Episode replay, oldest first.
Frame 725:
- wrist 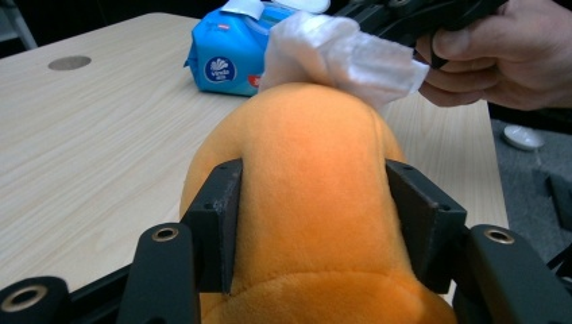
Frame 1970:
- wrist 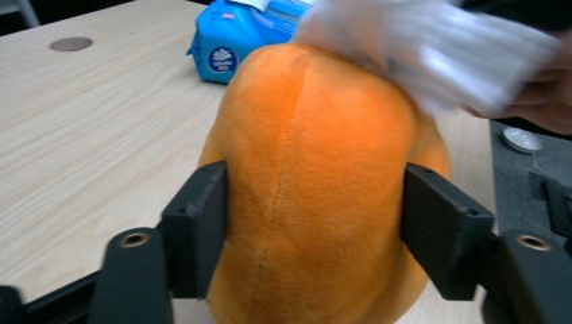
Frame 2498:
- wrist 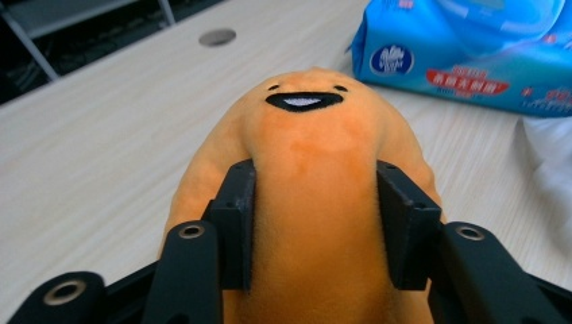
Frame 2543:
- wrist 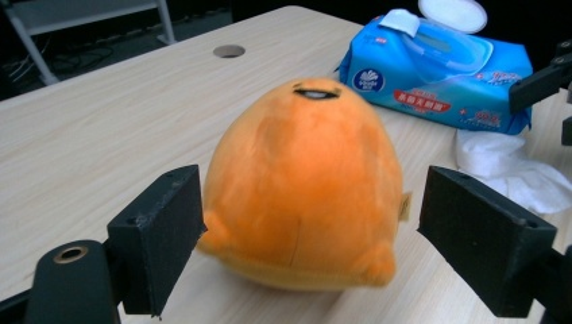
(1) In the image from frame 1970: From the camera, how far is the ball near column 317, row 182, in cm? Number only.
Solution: 8.0
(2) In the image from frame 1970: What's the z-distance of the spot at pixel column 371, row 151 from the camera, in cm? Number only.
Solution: 8.2
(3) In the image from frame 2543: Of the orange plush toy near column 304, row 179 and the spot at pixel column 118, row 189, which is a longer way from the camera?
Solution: spot at pixel column 118, row 189
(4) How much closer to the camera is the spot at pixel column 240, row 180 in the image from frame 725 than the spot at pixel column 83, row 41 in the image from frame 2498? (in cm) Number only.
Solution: 177.3
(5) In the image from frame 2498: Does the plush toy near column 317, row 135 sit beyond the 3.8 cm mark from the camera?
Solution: yes
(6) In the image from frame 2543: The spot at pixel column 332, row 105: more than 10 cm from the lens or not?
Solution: yes
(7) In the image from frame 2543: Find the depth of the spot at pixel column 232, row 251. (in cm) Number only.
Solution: 14.9
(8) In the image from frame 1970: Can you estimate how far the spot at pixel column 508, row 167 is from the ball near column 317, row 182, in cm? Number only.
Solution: 148.3
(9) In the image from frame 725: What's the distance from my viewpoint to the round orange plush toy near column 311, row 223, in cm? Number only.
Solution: 7.8
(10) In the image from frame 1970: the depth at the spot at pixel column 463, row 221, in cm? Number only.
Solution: 6.7
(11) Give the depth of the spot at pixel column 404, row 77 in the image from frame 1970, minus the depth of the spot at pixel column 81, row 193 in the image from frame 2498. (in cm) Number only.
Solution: -13.8
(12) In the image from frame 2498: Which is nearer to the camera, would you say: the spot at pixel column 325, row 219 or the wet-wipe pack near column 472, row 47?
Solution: spot at pixel column 325, row 219
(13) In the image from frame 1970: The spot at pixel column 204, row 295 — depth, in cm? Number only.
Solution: 7.2
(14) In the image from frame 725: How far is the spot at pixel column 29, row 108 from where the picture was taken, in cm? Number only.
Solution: 30.0
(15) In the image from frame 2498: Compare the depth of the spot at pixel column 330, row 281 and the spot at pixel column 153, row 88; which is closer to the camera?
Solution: spot at pixel column 330, row 281
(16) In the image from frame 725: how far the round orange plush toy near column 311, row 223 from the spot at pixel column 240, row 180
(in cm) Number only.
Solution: 2.7
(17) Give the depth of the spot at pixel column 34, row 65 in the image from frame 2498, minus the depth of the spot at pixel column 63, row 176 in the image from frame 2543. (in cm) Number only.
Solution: 134.2
